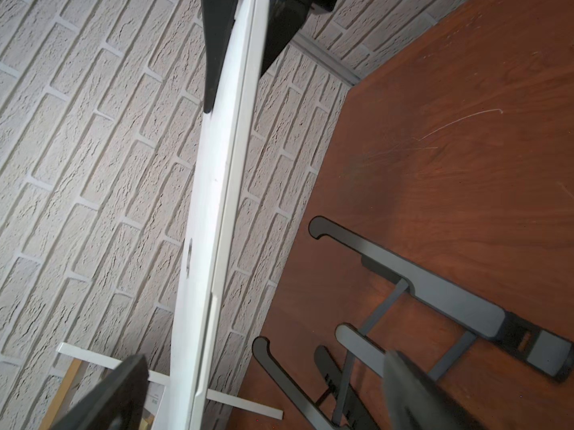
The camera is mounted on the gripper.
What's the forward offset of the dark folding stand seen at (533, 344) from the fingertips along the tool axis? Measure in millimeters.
82 mm
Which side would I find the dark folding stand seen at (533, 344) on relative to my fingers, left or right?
right
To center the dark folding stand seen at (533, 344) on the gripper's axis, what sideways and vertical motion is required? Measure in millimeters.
right by 211 mm, down by 97 mm
